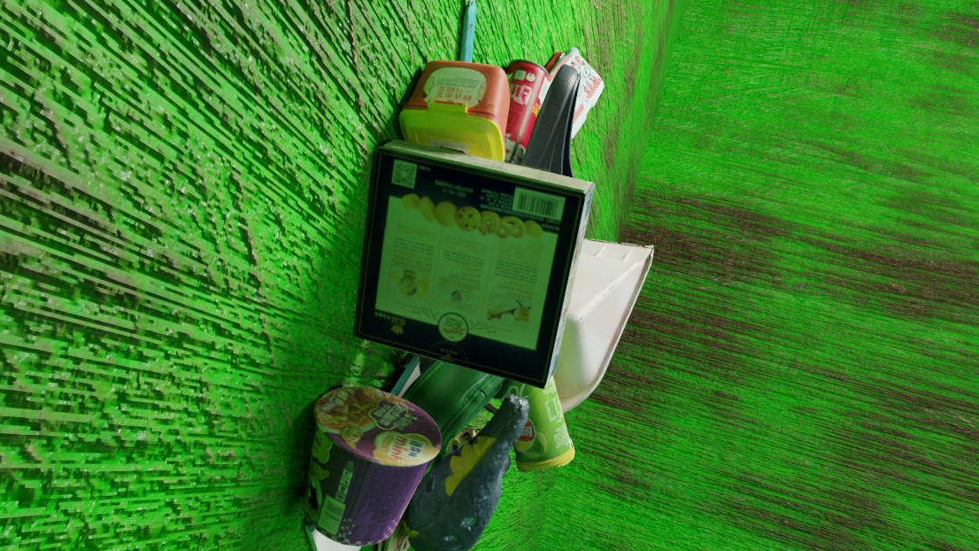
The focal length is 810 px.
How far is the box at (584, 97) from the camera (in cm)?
115.2
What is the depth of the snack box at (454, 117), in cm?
72.8
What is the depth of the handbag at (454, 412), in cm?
85.5
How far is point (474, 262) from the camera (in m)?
0.678
